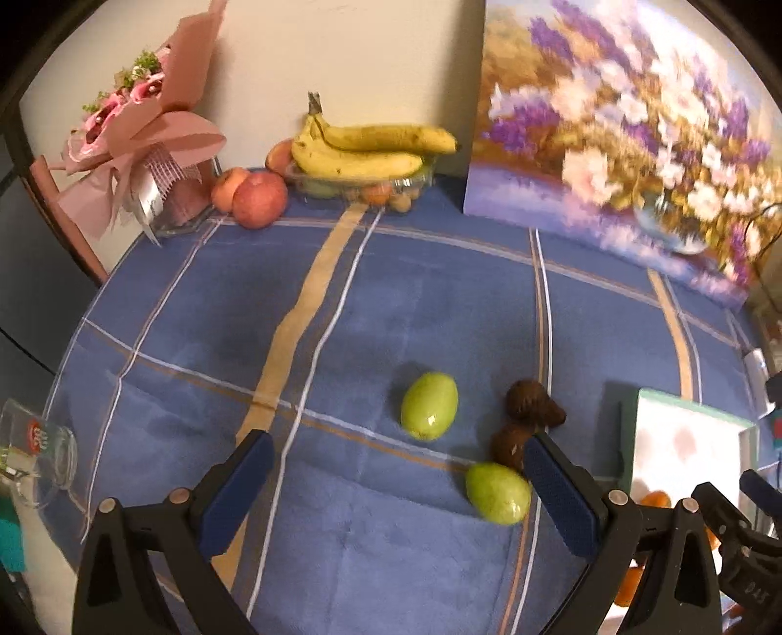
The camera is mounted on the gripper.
Question: So how far away from us is the dark brown fruit located at column 528, row 402 in this picture? (Unit: centimetres)
Answer: 20.4 cm

Question: Is the large green fruit located at column 430, row 402 more than 8 cm wide, edge to edge? True or false?
Answer: False

